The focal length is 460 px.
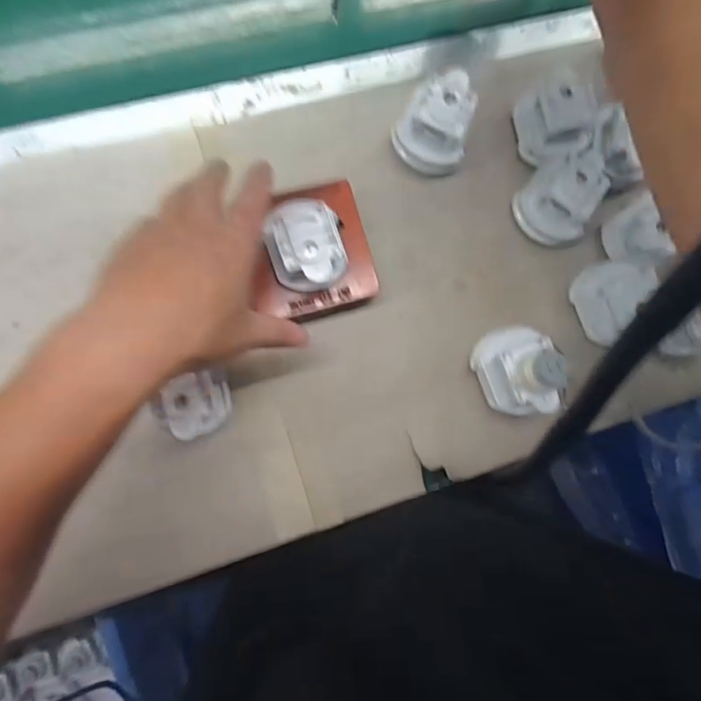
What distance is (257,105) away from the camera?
0.407 m

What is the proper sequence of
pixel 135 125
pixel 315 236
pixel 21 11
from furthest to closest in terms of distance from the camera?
pixel 21 11
pixel 135 125
pixel 315 236

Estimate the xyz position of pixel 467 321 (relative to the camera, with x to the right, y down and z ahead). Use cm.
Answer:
(10.3, -2.5, 40.6)

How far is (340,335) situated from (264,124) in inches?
7.84

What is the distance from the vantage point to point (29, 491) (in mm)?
198

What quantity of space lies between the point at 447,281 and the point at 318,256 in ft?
0.429

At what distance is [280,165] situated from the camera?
41.1 centimetres

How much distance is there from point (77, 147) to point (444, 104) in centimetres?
30.4

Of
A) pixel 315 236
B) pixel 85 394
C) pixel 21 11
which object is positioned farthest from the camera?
pixel 21 11

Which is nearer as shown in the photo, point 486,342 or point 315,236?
point 315,236

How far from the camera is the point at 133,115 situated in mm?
387

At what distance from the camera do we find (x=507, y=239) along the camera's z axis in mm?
412

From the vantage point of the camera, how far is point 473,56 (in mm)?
456

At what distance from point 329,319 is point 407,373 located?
8.1 centimetres

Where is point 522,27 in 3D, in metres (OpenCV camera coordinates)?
(0.167, -0.314, 0.449)

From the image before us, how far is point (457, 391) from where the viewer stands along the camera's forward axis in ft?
1.294

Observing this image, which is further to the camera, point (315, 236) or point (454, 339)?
point (454, 339)

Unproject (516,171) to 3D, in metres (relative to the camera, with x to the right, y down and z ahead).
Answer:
(0.150, -0.162, 0.418)

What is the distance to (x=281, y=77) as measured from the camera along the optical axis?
16.14 inches

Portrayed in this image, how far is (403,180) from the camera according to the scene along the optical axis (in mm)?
419

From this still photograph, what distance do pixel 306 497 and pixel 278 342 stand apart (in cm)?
13.6

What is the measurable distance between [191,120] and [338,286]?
0.193 metres

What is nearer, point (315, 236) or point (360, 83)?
point (315, 236)
